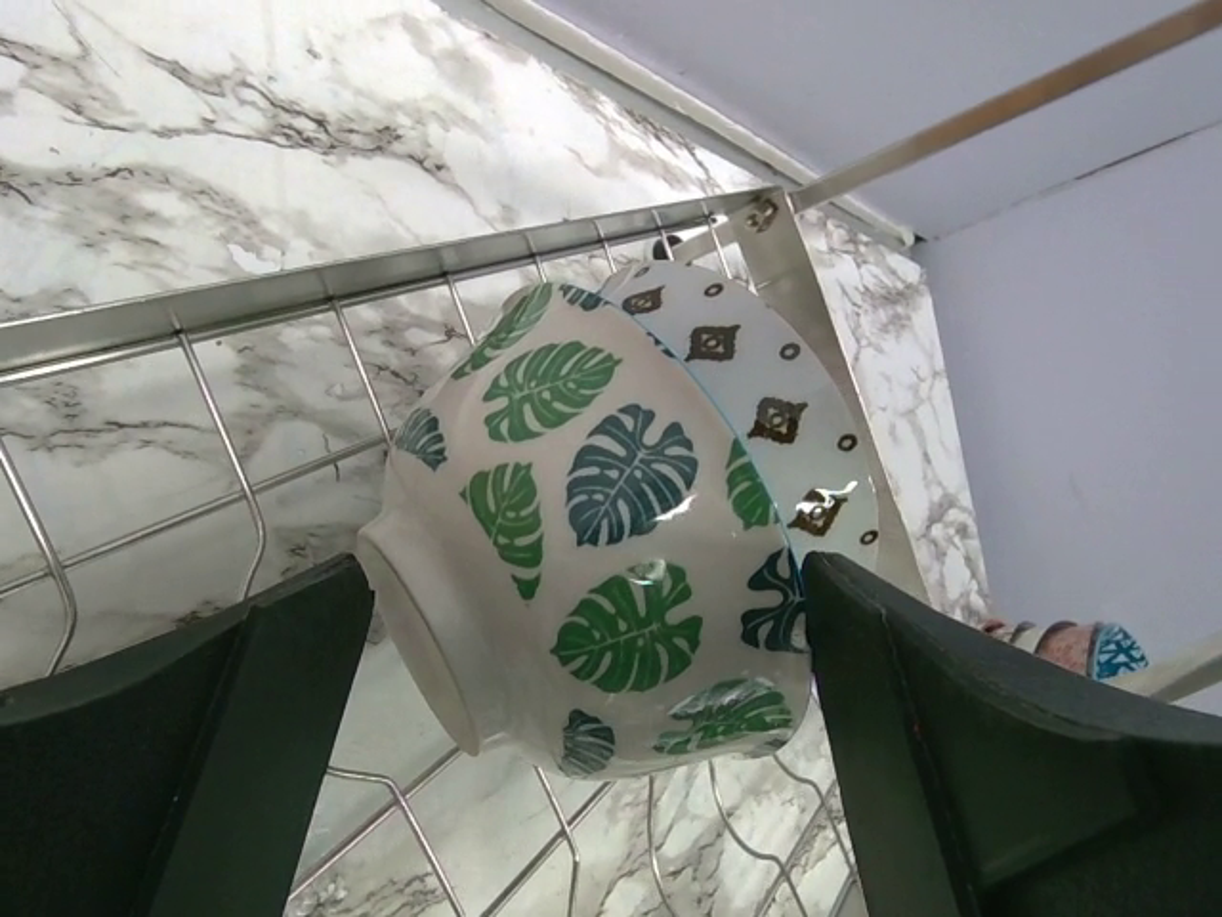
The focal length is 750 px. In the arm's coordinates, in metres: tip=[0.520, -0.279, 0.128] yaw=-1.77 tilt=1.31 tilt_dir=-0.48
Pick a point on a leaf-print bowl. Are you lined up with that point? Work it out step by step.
Leaf-print bowl: pixel (575, 549)
Going straight down, the gripper lands at: (581, 561)
Offset right in the picture ≈ -0.011 m
Offset up in the picture ≈ -0.001 m
Picture right, in the arm's axes = (cos(yaw), sin(yaw)) = (cos(-1.77), sin(-1.77)) = (-0.198, -0.980)
Picture up, in the arm's axes = (-sin(yaw), cos(yaw)) = (0.980, -0.198)
Move = offset right × picture right + offset up × picture up = -0.011 × (-0.198, -0.980) + (-0.001) × (0.980, -0.198) = (0.001, 0.011) m
Target = tip + move = (0.520, -0.279) + (0.001, 0.011) = (0.521, -0.268) m
Distance to move = √(0.001² + 0.011²) = 0.011 m
Lined up (within 0.02 m)? 0.011 < 0.02, so yes
